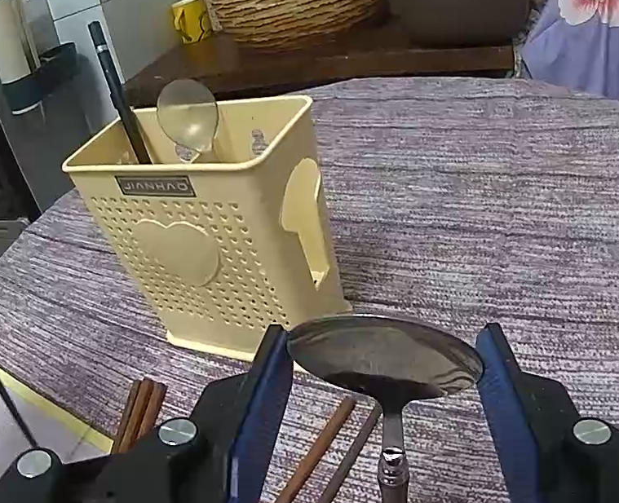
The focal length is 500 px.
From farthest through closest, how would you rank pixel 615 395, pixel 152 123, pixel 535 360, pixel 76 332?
pixel 76 332, pixel 152 123, pixel 535 360, pixel 615 395

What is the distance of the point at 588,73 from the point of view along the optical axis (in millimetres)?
624

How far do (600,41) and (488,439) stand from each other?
2.081ft

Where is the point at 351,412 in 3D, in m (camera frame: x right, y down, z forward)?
(0.023, 0.094, 0.282)

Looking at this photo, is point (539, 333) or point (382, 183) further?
point (382, 183)

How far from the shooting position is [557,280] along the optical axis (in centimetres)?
31.4

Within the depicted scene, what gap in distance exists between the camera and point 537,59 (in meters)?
0.670

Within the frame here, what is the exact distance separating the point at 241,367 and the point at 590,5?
0.695 meters

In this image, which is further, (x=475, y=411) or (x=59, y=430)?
(x=59, y=430)

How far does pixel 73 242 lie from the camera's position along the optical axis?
20.05 inches

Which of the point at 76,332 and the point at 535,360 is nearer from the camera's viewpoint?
the point at 535,360

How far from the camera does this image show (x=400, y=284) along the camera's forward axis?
1.155ft

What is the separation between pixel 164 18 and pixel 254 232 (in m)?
1.082

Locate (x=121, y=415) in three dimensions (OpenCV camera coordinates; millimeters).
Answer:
(-132, 114, 318)

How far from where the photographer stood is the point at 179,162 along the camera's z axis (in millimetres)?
320

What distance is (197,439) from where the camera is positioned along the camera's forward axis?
81 millimetres

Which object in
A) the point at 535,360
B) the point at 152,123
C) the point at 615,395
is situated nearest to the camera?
the point at 615,395

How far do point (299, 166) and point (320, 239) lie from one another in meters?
0.054

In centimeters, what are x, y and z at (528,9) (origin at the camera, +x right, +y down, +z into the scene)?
(34.2, -38.7, 68.0)

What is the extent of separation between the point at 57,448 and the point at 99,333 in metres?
0.110

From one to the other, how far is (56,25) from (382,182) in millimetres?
934

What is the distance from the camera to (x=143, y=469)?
0.073 metres

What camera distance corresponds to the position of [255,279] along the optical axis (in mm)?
267
